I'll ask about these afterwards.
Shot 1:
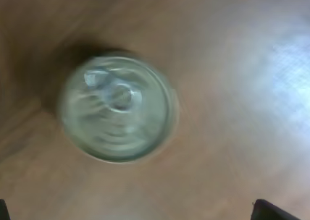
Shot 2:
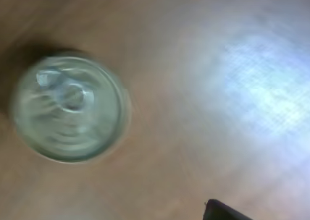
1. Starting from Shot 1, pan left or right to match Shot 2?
right
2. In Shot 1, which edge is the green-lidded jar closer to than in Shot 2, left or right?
right
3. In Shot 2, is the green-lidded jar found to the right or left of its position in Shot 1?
left
